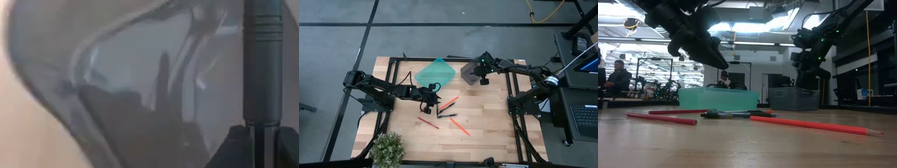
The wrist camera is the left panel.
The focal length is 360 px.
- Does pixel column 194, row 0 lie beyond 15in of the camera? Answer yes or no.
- no
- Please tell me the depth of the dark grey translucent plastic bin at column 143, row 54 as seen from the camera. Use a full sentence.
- The camera sees the dark grey translucent plastic bin at column 143, row 54 at a depth of 17.9cm.
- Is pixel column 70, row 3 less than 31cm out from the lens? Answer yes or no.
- yes
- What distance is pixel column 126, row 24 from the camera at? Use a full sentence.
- Pixel column 126, row 24 has a depth from the camera of 18.0cm.
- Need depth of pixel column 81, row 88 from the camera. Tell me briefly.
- Pixel column 81, row 88 lies at roughly 17.5cm from the camera.
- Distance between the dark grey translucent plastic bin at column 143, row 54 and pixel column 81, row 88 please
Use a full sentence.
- In the real scene, the dark grey translucent plastic bin at column 143, row 54 and pixel column 81, row 88 are separated by 3.3cm, point to point.
